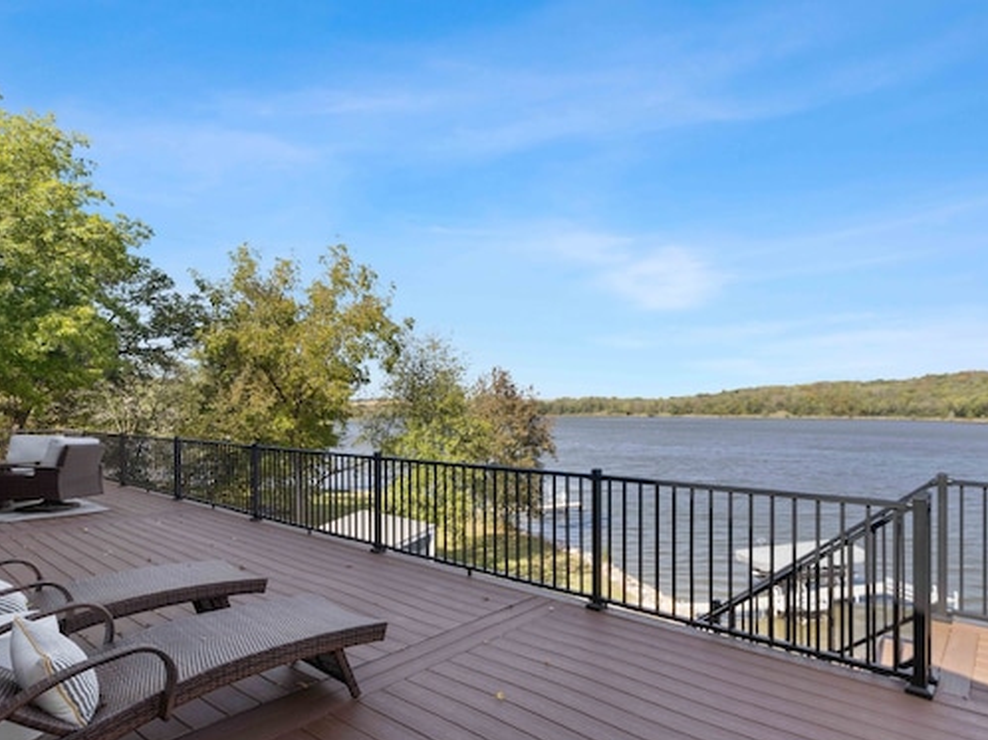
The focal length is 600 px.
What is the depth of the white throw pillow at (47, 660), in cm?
183.8
